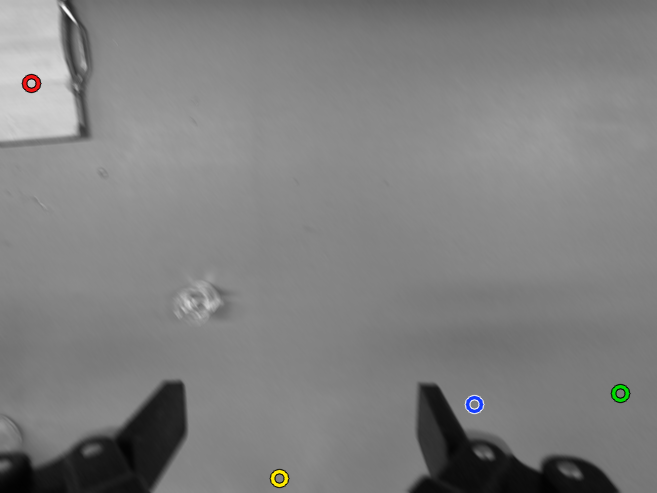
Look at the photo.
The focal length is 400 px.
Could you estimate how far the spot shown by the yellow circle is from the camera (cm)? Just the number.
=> 64
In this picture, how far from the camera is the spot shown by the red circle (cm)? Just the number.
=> 54
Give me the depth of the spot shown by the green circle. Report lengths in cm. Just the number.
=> 63
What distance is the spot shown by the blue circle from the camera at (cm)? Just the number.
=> 63
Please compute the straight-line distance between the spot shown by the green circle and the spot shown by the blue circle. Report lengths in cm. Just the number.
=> 23
